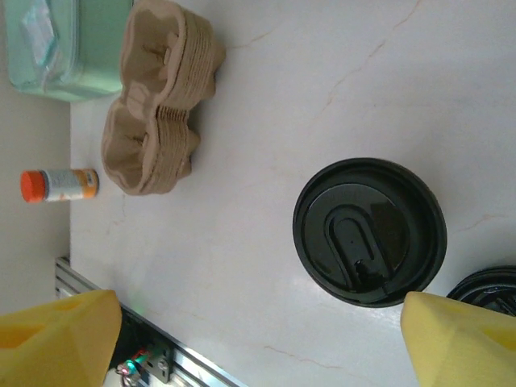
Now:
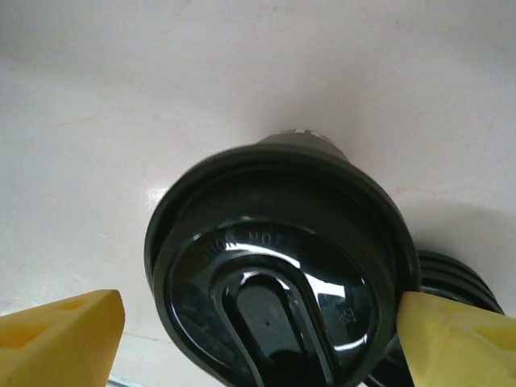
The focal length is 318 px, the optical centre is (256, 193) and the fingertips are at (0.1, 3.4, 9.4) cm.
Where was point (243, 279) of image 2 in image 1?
[339, 218]
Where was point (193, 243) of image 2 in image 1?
[314, 202]
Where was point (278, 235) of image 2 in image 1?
[353, 192]
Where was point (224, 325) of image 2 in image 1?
[330, 247]
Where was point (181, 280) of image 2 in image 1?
[308, 224]
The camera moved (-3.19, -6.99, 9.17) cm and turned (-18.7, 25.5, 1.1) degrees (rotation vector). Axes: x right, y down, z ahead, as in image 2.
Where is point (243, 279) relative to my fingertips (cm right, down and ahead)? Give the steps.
In image 1: (339, 218)
Lens distortion: small
With the camera's turn undone = (339, 218) rotated by (18.7, -25.5, -1.1) degrees = (193, 111)
Disparity in y = 111 - 279 = -168 px
Pixels from centre = 111 - 193 = -82 px
Depth = (focal length * move down - pixels from centre * move ahead) / disparity = (318 * (-6.99) - (-82) * 9.17) / (-168) = (-2222.82 - (-751.94)) / (-168) = -1470.88 / (-168) = 8.8 cm
Right of the camera = (x - centre x) * depth / focal length = (243 - 256) * 8.8 / 318 = -0.4 cm
Down from the camera = (y - centre y) * depth / focal length = (279 - 193) * 8.8 / 318 = 2.4 cm
Offset = (right, down, depth) - fingertips = (-0.4, 2.4, 8.8) - (0.1, 3.4, 9.4) = (-0.5, -1.0, -0.6) cm
If I closed now, would that point be between the fingertips? maybe
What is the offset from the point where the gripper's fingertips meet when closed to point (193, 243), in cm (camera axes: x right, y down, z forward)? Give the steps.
In image 1: (314, 202)
Lens distortion: small
With the camera's turn undone = (314, 202) rotated by (18.7, -25.5, -1.1) degrees = (167, 93)
Disparity in y = 93 - 243 = -150 px
Pixels from centre = 93 - 193 = -100 px
Depth = (focal length * move down - pixels from centre * move ahead) / disparity = (318 * (-6.99) - (-100) * 9.17) / (-150) = (-2222.82 - (-917)) / (-150) = -1305.82 / (-150) = 8.7 cm
Right of the camera = (x - centre x) * depth / focal length = (193 - 256) * 8.7 / 318 = -1.7 cm
Down from the camera = (y - centre y) * depth / focal length = (243 - 193) * 8.7 / 318 = 1.4 cm
Offset = (right, down, depth) - fingertips = (-1.7, 1.4, 8.7) - (0.1, 3.4, 9.4) = (-1.8, -2.0, -0.7) cm
If I closed now, would that point be between the fingertips? no
